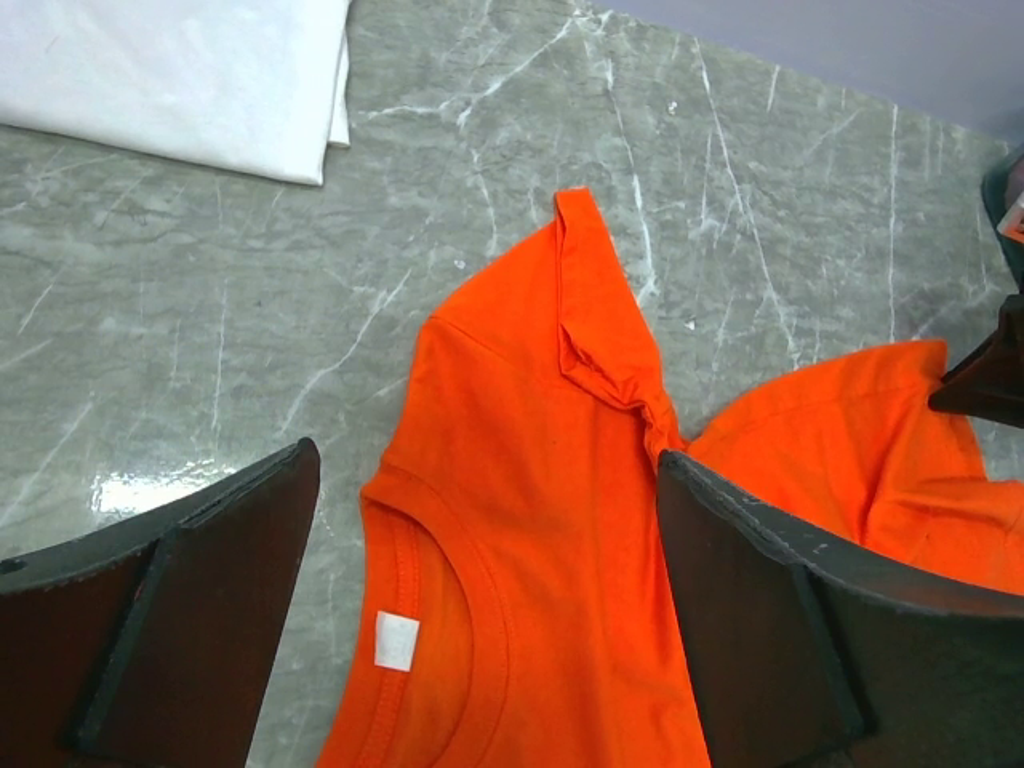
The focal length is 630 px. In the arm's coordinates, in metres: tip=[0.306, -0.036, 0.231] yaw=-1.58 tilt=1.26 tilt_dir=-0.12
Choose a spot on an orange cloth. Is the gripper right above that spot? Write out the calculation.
Orange cloth: at (509, 520)
Spot straight below the gripper: (367, 549)
Error right in the image ≈ 0.080 m
Error up in the image ≈ 0.021 m
Image right, in the arm's axes = (cos(yaw), sin(yaw)) = (cos(-1.58), sin(-1.58)) = (-0.009, -1.000)
Image up, in the arm's axes = (-sin(yaw), cos(yaw)) = (1.000, -0.009)
Move = error right × image right + error up × image up = 0.080 × (-0.009, -1.000) + 0.021 × (1.000, -0.009) = (0.020, -0.080) m
New position = tip + move = (0.306, -0.036) + (0.020, -0.080) = (0.326, -0.116) m
Distance to move = √(0.020² + (-0.080)²) = 0.082 m
Lined up (within 0.02 m)? 0.082 ≥ 0.02, so no
